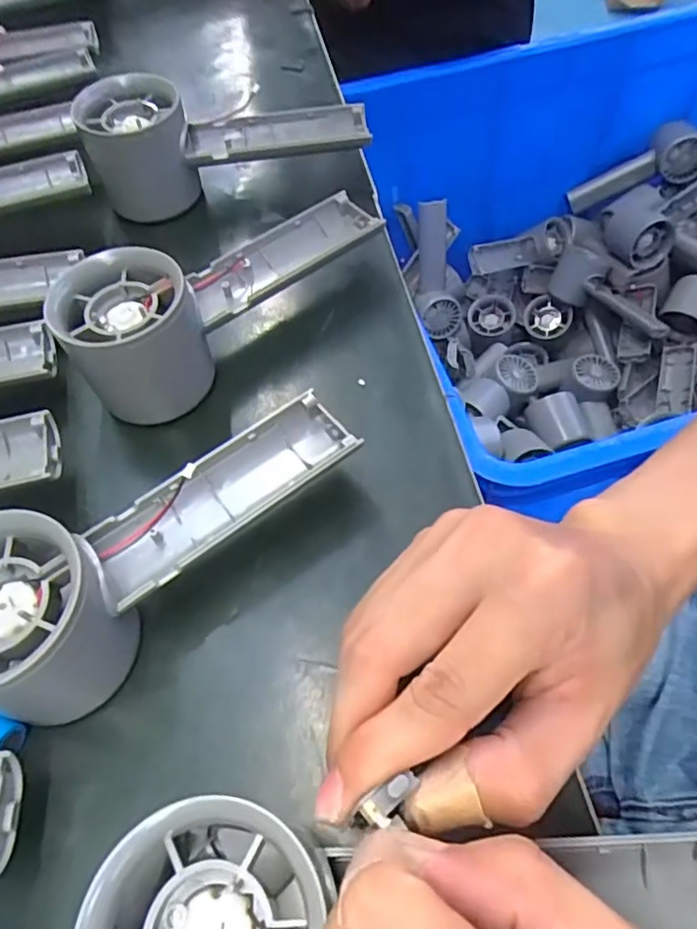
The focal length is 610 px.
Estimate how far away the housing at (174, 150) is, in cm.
35.0
